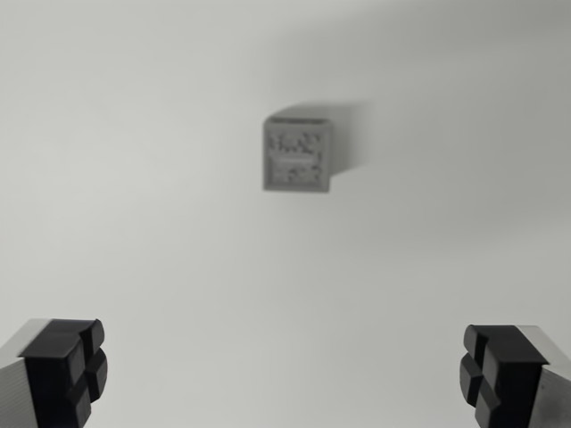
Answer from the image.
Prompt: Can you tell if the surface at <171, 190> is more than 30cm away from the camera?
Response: yes

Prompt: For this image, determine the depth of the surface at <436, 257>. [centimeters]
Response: 43.2cm

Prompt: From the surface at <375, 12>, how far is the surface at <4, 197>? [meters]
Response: 0.368m

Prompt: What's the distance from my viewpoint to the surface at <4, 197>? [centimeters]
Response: 41.9cm

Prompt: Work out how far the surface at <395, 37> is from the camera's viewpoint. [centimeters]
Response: 37.7cm

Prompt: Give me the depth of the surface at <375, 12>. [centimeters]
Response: 37.2cm

